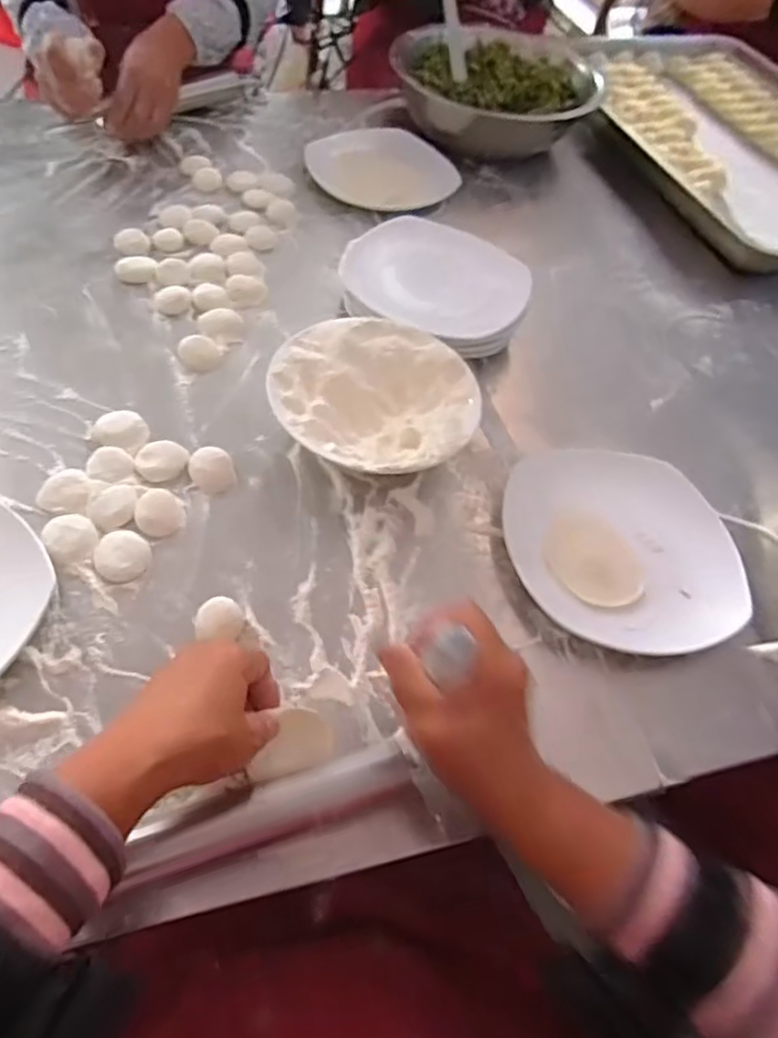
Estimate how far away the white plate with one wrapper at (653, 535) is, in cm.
51.8
